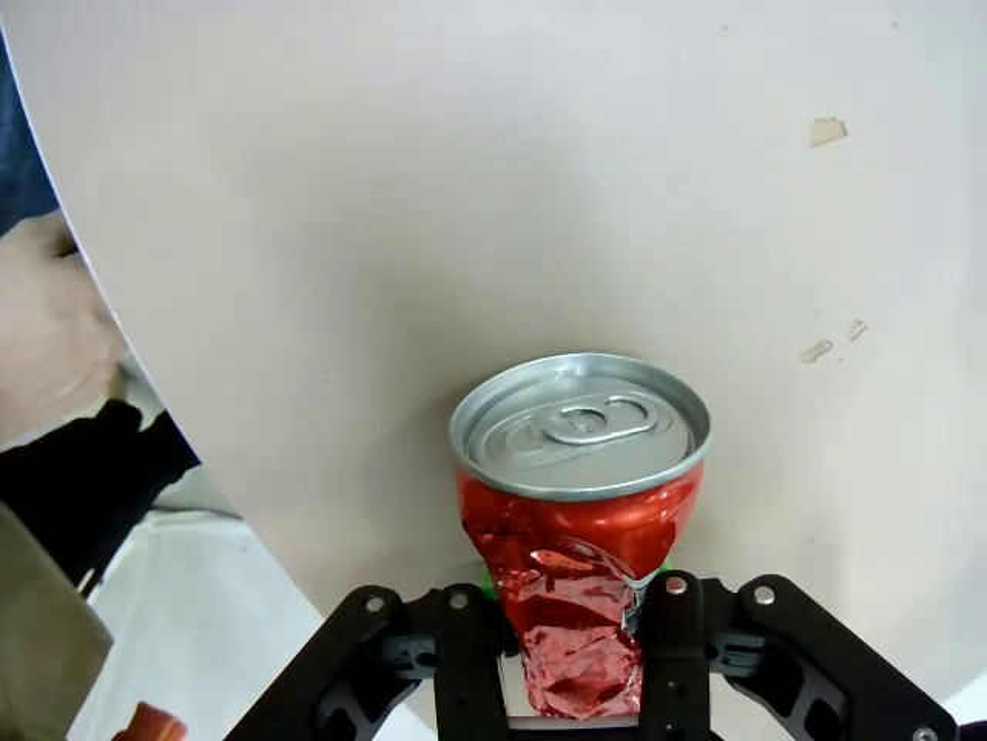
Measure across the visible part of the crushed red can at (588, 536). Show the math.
Real span ≈ 4.4 cm
Opposite edges: (469, 536), (677, 536)
Span in the image = 677 - 469 = 208 px
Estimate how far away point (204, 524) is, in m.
1.185
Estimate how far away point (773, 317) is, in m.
0.132
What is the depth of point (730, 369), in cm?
13.7
